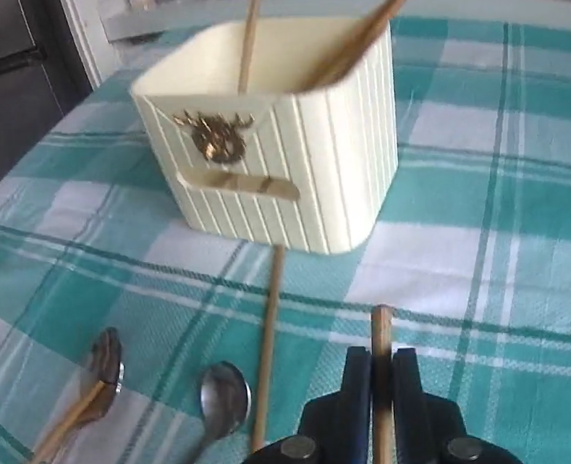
From the viewpoint of this photo, point <3, 141> is 1.251m away.
The depth of point <299, 230> is 0.303m.
The estimated depth of point <463, 307> from the camera is 0.256m.
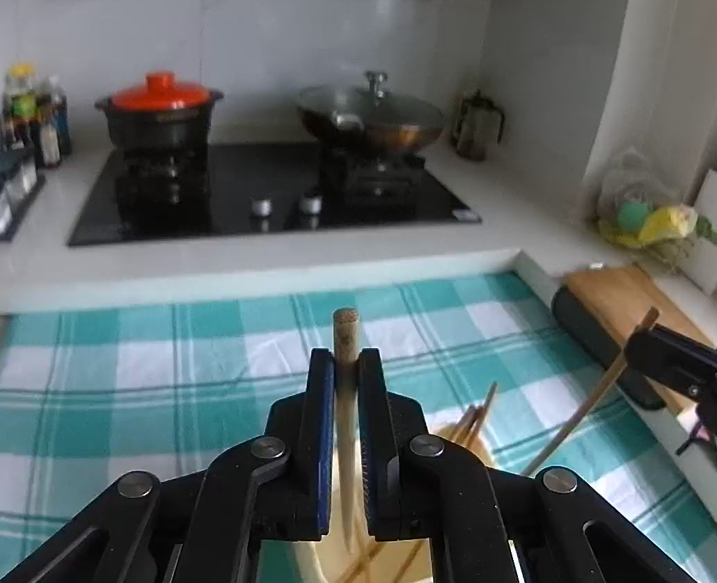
From the viewpoint of this photo, point <22, 129> is 0.675m away.
The depth of point <647, 29> is 0.644m.
The estimated depth of point <72, 42> from the camera is 0.721m.
